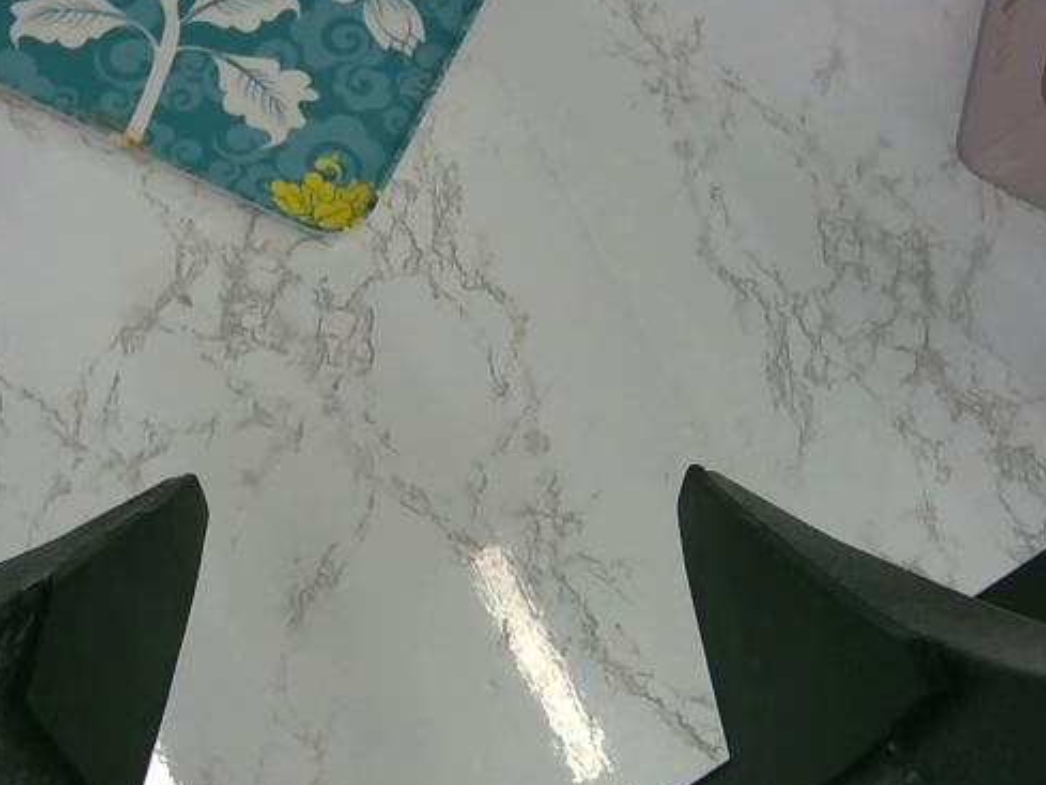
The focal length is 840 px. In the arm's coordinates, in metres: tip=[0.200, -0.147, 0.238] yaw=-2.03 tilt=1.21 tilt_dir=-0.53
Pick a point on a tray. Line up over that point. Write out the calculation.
Tray: at (255, 28)
Where the gripper would land: (343, 596)
Error right in the picture: about -0.056 m
Error up in the picture: about 0.282 m
Picture right, in the arm's axes = (cos(yaw), sin(yaw)) = (cos(-2.03), sin(-2.03)) = (-0.443, -0.896)
Picture up, in the arm's axes = (-sin(yaw), cos(yaw)) = (0.896, -0.443)
Move = error right * picture right + error up * picture up = -0.056 * (-0.443, -0.896) + 0.282 * (0.896, -0.443) = (0.277, -0.075) m
New position = tip + move = (0.200, -0.147) + (0.277, -0.075) = (0.477, -0.222) m
Distance to move = sqrt(0.277^2 + (-0.075)^2) = 0.287 m
Lined up before moving (within 0.02 m)? 0.287 >= 0.02, so no
